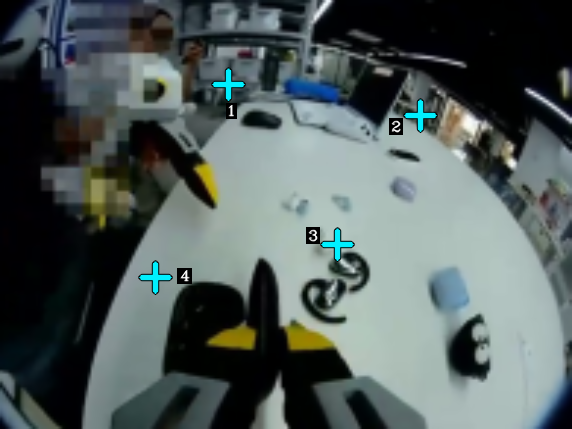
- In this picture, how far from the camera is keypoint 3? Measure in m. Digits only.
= 0.233
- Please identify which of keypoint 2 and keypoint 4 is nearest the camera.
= keypoint 4
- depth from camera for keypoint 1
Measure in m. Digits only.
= 1.713
